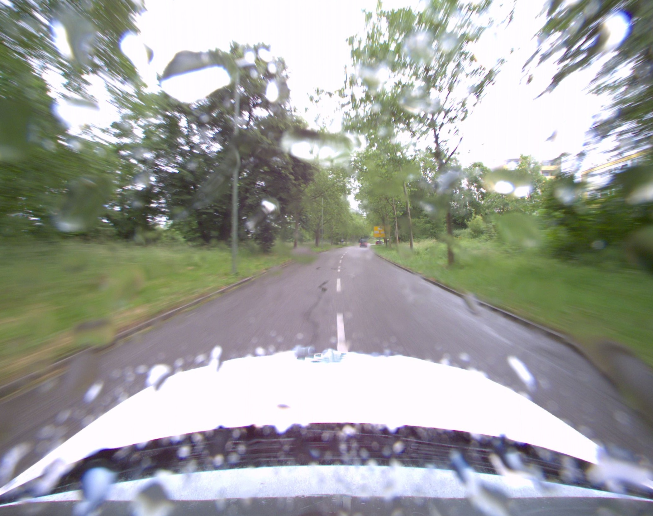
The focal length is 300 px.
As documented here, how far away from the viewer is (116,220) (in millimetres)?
36494

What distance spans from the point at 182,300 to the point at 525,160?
49778mm

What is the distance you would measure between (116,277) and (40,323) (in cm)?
398

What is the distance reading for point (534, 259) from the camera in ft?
40.9

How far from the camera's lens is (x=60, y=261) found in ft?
29.6

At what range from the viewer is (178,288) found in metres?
7.85

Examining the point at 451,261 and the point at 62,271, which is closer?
the point at 62,271

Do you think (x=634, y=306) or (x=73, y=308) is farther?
(x=634, y=306)

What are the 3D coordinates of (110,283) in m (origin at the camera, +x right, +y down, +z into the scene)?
(-5.91, 0.66, 8.07)

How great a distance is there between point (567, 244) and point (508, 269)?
2638 millimetres

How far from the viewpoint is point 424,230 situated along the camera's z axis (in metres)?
37.6

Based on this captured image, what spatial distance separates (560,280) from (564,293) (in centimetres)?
227

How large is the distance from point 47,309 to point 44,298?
1439 millimetres

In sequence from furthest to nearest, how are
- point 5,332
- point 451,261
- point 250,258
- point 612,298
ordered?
point 250,258
point 451,261
point 612,298
point 5,332

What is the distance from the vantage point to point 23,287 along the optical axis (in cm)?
628

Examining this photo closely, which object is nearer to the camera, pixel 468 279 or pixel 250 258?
pixel 468 279

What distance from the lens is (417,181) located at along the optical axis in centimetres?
4818

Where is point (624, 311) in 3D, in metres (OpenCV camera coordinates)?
(5.25, 0.91, 5.60)

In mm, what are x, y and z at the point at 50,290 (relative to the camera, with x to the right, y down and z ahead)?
(-6095, 705, 6510)

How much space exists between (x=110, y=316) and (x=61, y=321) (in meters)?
0.66

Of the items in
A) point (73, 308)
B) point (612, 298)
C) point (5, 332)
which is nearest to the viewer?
point (5, 332)

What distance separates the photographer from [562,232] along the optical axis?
45.4ft

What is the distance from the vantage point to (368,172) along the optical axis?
25194 millimetres
